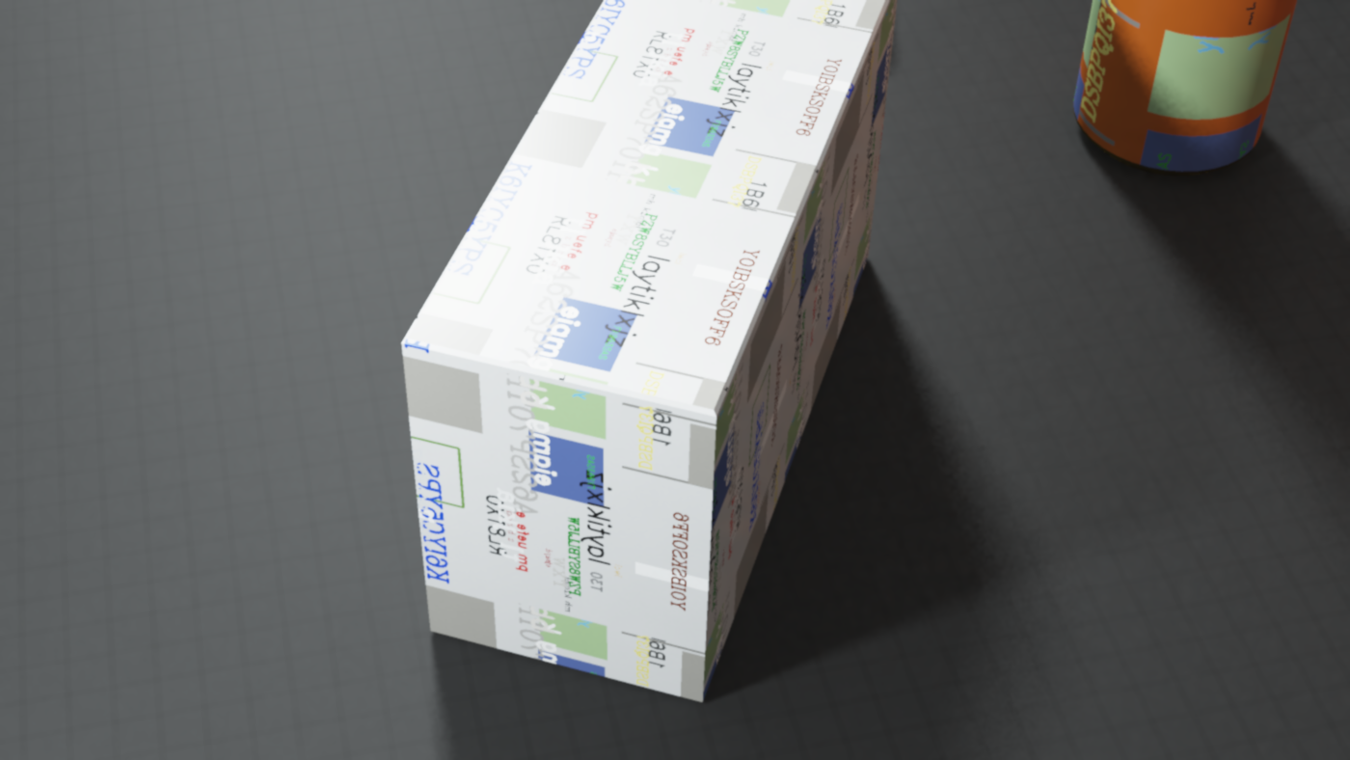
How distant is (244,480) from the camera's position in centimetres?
49.1

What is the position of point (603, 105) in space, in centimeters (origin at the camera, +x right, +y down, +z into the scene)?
(-1.6, -6.0, 45.0)

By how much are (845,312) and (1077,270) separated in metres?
0.067

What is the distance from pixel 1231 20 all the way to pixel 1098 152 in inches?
2.42

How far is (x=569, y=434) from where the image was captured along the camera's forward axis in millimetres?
400

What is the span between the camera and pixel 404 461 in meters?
0.496

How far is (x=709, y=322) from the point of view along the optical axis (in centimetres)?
40.2

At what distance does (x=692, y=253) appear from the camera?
1.365ft

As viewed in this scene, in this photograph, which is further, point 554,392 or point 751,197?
point 751,197

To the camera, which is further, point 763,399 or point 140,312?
point 140,312

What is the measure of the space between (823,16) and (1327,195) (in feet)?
0.591

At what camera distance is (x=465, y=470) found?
1.368 feet

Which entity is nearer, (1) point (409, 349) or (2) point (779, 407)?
(1) point (409, 349)

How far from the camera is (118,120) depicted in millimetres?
588

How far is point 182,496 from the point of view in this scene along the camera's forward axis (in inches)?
19.16

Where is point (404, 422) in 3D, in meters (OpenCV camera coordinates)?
(-0.066, 0.010, 0.505)

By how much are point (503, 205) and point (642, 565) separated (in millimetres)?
79
